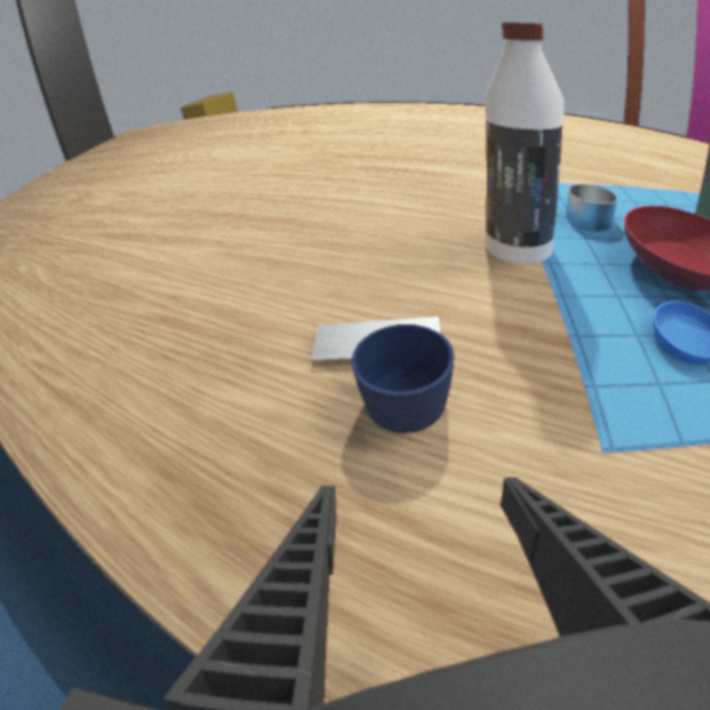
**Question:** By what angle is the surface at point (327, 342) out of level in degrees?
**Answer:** 0 deg.

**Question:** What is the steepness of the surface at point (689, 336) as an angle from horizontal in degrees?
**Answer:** 0 deg.

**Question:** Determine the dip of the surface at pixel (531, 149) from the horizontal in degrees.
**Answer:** 90 deg.

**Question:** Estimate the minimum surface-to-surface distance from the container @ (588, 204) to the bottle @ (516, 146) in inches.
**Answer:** 1.8 in.

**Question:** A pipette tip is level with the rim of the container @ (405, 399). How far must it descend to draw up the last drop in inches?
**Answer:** 1.2 in.

